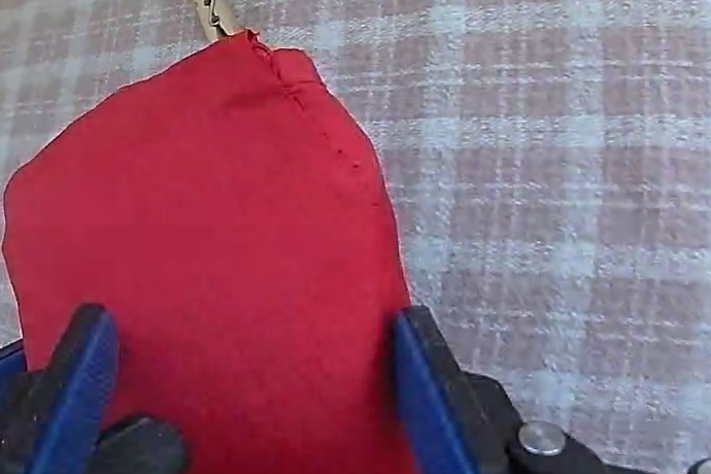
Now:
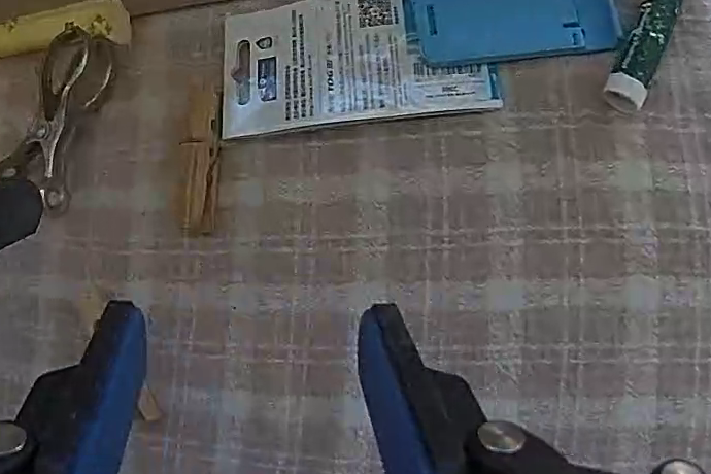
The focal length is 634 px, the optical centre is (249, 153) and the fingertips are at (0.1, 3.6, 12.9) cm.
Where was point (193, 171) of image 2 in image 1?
out of view
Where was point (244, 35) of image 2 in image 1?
out of view
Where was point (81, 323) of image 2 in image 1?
[183, 0]
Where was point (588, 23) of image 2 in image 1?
out of view
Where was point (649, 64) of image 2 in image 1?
out of view
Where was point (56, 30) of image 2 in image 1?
out of view
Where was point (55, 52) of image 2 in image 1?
out of view
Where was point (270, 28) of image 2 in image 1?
out of view
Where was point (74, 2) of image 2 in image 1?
out of view
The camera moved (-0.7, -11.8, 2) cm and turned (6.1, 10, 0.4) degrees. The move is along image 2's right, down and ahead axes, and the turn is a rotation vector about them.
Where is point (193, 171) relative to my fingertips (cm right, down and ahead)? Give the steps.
Same point in image 1: out of view, so can't triangulate
Depth by eye ≈ 26.9 cm
Right of the camera = (x - centre x) × depth / focal length = (193 - 249) × 26.9 / 634 = -2.4 cm
Down from the camera = (y - centre y) × depth / focal length = (171 - 153) × 26.9 / 634 = 0.8 cm
From the fingertips = (right, down, depth) - fingertips = (-2.4, 0.8, 26.9) - (0.1, 3.6, 12.9) = (-2.5, -2.8, 14.0) cm
Would closing now pinch that exact spot? no
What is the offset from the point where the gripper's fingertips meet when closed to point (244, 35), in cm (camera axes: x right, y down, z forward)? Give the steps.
Same point in image 1: out of view, so can't triangulate
Depth by eye ≈ 27.5 cm
Right of the camera = (x - centre x) × depth / focal length = (244 - 249) × 27.5 / 634 = -0.2 cm
Down from the camera = (y - centre y) × depth / focal length = (35 - 153) × 27.5 / 634 = -5.1 cm
From the fingertips = (right, down, depth) - fingertips = (-0.2, -5.1, 27.5) - (0.1, 3.6, 12.9) = (-0.3, -8.7, 14.6) cm
Would closing now pinch that exact spot? no
